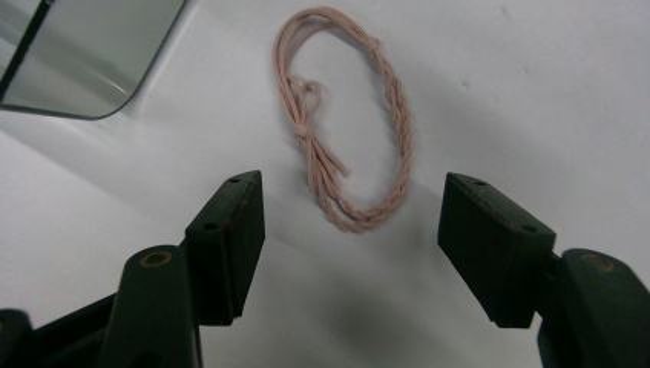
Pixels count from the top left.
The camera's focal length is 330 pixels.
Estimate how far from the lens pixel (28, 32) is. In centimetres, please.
The camera is 6.7 cm from pixel (28, 32).
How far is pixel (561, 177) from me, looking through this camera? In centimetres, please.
Pixel (561, 177) sits about 11.6 cm away.
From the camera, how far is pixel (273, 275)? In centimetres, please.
11.7 cm, roughly.
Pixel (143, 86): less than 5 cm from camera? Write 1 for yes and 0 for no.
0
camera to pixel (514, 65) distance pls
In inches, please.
4.4 in from the camera.
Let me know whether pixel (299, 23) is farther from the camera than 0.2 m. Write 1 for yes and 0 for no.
0
